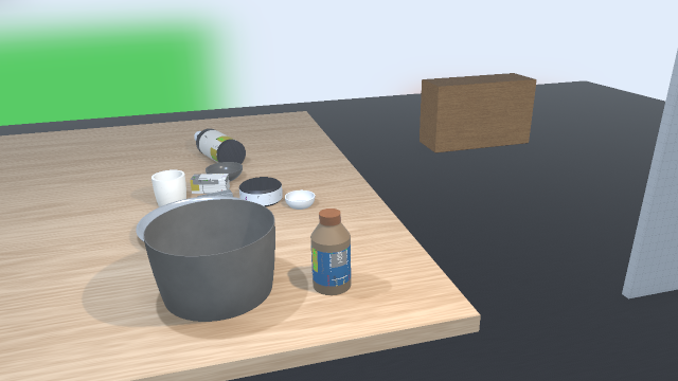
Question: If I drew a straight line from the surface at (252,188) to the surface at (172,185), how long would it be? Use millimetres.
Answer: 154

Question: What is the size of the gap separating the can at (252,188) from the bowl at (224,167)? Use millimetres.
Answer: 67

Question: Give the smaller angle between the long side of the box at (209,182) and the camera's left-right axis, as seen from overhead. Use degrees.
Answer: 0

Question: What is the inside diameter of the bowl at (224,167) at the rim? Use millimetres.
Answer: 77

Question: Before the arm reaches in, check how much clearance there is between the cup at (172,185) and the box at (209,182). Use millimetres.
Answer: 23

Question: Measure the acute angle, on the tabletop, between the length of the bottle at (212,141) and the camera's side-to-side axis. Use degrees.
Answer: 53

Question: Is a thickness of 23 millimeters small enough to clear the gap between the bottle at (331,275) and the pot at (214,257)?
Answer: yep

